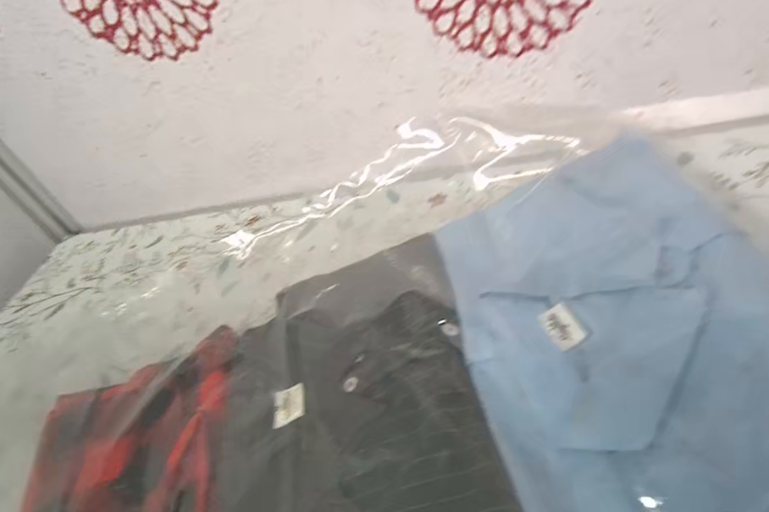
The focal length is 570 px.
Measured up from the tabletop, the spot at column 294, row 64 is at 12.6 centimeters.
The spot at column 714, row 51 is 4.2 centimeters above the tabletop.
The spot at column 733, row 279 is 3.0 centimeters above the tabletop.
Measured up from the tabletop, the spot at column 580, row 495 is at 0.0 centimeters.
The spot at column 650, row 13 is 8.7 centimeters above the tabletop.
